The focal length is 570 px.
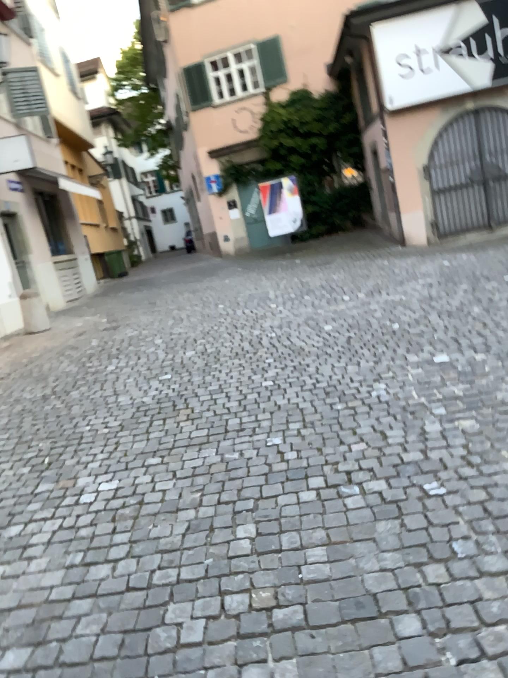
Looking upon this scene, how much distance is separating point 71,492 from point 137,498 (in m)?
0.45

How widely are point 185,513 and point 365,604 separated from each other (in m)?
1.06

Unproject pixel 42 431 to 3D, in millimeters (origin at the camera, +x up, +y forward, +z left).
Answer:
(-745, 4246, 1567)

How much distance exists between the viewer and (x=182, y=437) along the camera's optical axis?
12.1 feet

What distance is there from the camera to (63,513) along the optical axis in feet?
9.63

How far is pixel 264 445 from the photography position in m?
3.35

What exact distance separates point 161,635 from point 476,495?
138 centimetres

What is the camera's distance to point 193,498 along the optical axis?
9.37 ft

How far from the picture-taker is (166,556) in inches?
94.4

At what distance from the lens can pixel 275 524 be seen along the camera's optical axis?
2.49 m

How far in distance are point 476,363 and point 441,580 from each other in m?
2.41

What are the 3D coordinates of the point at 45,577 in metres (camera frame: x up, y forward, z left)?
(-1.04, 2.41, 0.88)

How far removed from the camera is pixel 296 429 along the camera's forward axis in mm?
3490

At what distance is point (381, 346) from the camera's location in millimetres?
4859

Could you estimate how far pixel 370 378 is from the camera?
163 inches

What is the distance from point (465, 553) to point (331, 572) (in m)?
0.50

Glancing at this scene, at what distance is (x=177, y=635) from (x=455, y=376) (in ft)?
8.70

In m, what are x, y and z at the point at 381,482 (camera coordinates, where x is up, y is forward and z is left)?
(-0.71, 2.68, -0.60)
